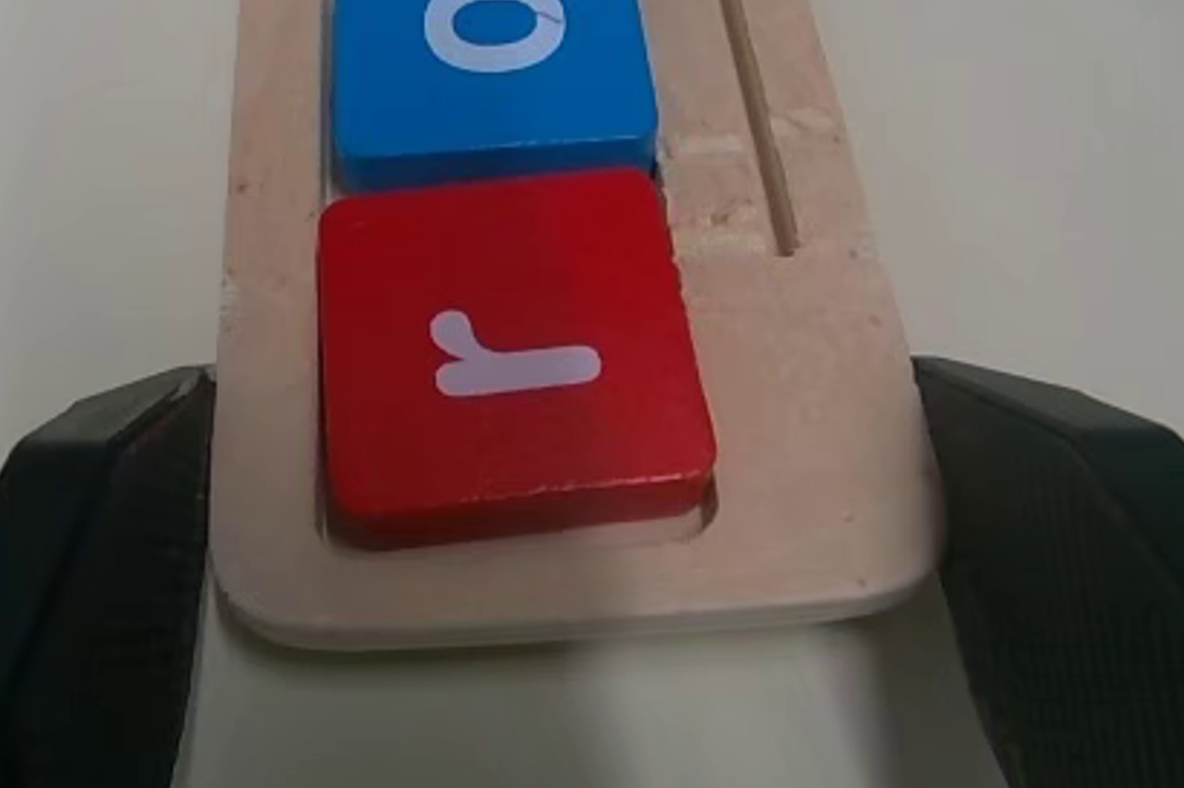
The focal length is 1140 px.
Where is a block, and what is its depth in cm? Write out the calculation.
Location: (492, 59)
Opposite edges: (333, 62), (641, 40)
Size in the image = √((641 − 333)² + (62 − 40)²) = 309 px
Actual size ≈ 3.1 cm
Depth = focal length × actual size / size in the image = 1140 × 3.1 / 309 = 11.4 cm
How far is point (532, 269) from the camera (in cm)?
9.9
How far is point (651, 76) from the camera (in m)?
0.111
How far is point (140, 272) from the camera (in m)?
0.113
